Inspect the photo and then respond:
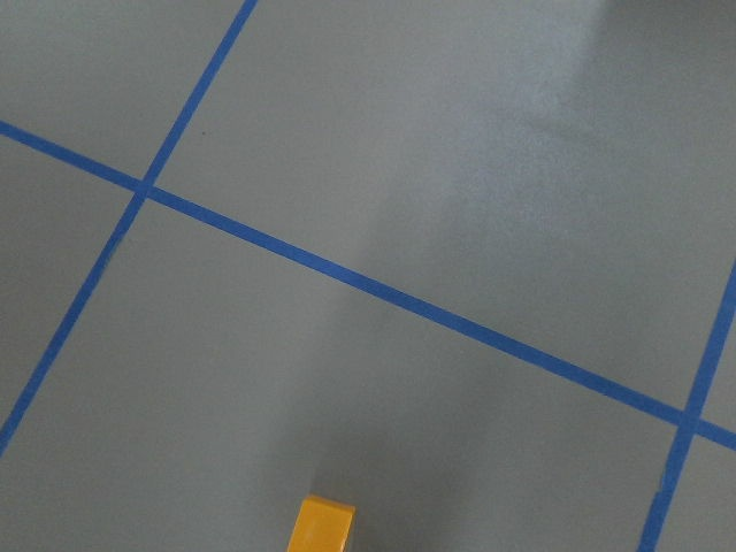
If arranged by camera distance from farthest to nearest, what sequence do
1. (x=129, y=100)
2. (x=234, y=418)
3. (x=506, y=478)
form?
(x=129, y=100) → (x=234, y=418) → (x=506, y=478)

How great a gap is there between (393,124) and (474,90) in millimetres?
64

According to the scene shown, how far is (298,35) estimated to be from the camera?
0.408 metres

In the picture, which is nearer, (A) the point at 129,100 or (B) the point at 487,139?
(B) the point at 487,139

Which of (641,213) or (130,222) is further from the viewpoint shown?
(130,222)

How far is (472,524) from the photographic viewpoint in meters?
0.324

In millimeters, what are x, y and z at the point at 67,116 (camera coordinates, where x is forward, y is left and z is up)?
(410, 233, 122)

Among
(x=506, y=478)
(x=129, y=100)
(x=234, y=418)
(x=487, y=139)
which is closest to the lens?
(x=506, y=478)

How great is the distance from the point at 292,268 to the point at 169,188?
11.2 centimetres

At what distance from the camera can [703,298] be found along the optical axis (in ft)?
1.119

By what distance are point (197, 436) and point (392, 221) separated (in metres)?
0.194

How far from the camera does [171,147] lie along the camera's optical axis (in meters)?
0.397

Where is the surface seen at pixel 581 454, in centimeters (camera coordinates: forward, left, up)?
(32.7, -13.1, -11.1)

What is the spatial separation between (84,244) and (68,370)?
91mm

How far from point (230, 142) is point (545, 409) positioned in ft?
0.944

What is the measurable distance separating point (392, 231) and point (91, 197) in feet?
0.739

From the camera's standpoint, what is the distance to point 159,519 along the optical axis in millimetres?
340

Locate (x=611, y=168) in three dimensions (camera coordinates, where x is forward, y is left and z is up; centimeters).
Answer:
(36.5, -16.6, 7.3)

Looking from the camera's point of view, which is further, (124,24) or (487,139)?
(124,24)

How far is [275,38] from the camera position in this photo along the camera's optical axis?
0.409 m

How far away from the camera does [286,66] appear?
1.322ft

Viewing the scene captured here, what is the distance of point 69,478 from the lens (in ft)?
1.150

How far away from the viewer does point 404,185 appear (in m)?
0.375
